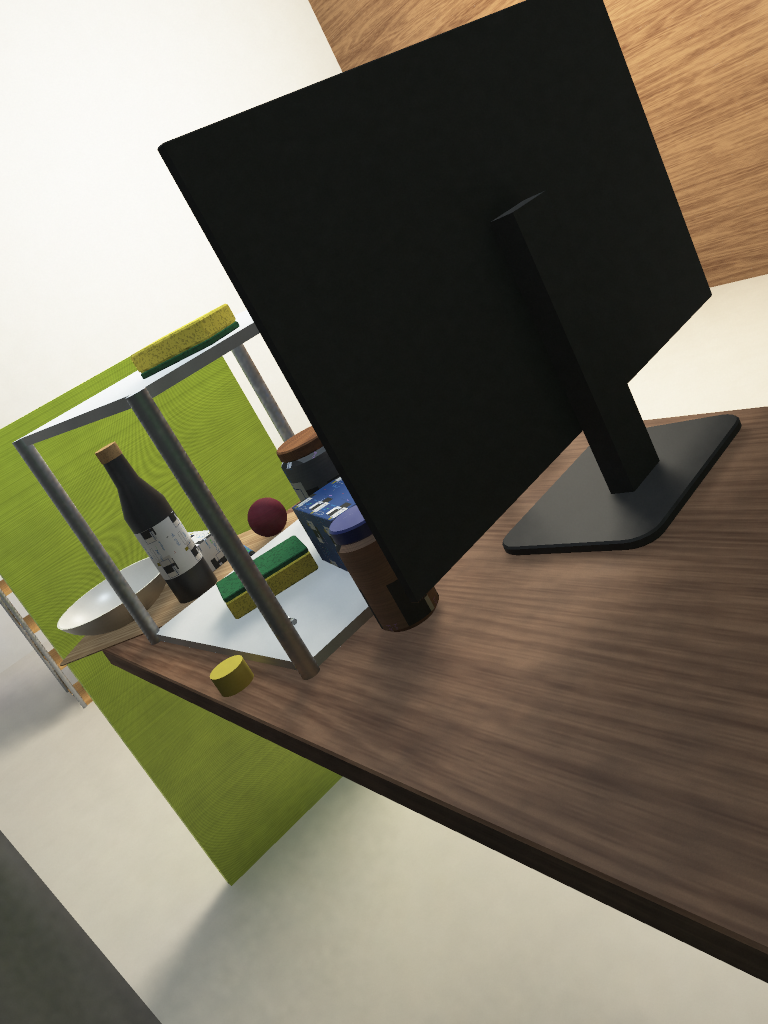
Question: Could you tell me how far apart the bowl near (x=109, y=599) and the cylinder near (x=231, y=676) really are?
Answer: 53.6 centimeters

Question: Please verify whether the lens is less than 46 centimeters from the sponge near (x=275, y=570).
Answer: No

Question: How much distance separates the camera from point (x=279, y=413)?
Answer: 118.3 centimeters

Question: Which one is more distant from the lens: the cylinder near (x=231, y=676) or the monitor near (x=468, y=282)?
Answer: The cylinder

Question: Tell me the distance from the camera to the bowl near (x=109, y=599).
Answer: 128.7 centimeters

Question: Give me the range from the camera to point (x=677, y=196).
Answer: 348.1 centimeters

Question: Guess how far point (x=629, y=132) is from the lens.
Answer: 86.5 centimeters

